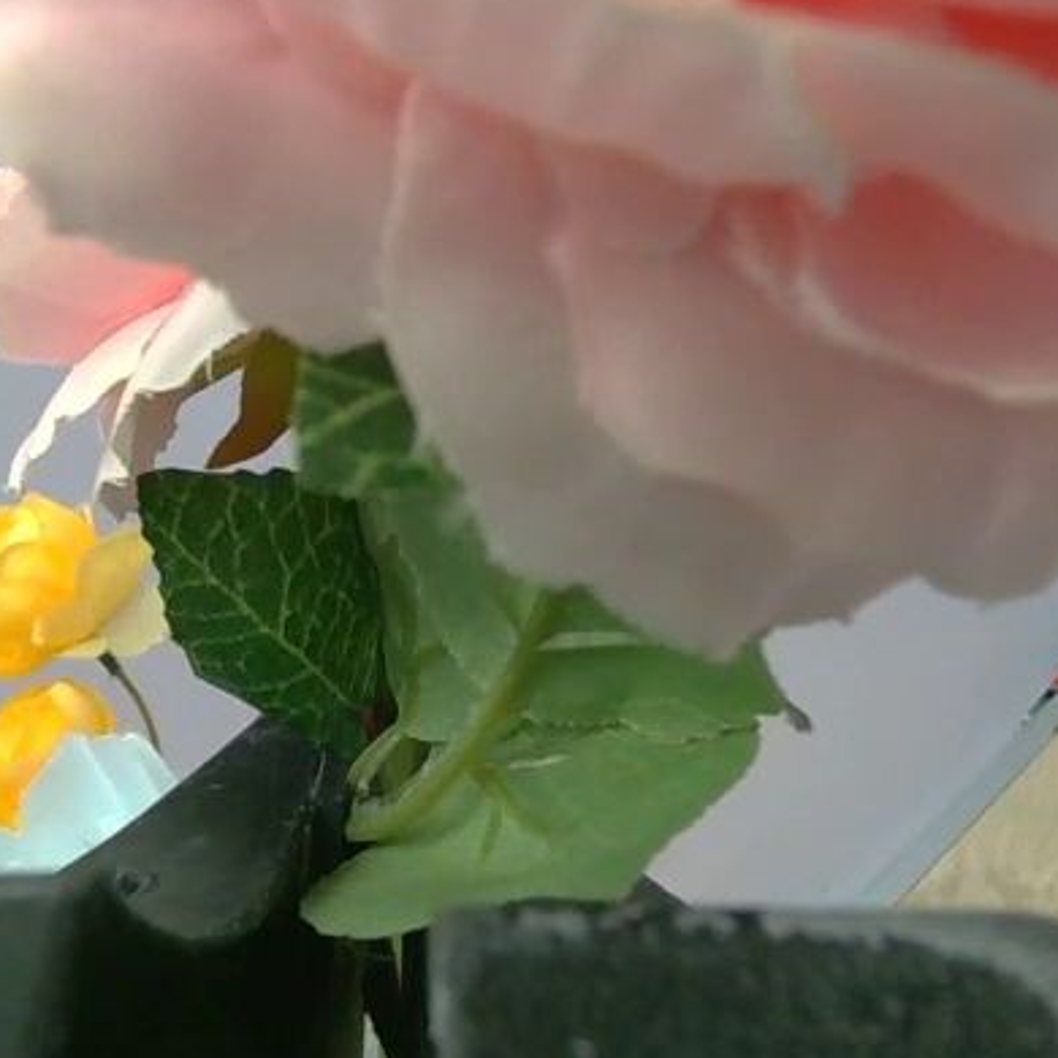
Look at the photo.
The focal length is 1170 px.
> An arrow in the image starts at the green leaf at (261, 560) and ends at the big pink rose at (853, 153). Ignoring vertical movement, which way does it point, left or right?
Right
> Compared with the big pink rose at (853, 153), does the green leaf need the focus ring turned more toward minimum focus?
No
> By the rule that equal-sized things look smaller with distance, which of two equal-sized objects at these positions would seem largest, the green leaf or the big pink rose at (853, 153)?
The big pink rose
> If the green leaf and the big pink rose at (853, 153) swapped places, on which side of the green leaf would the big pink rose at (853, 153) then be in the image, left or right?
Left
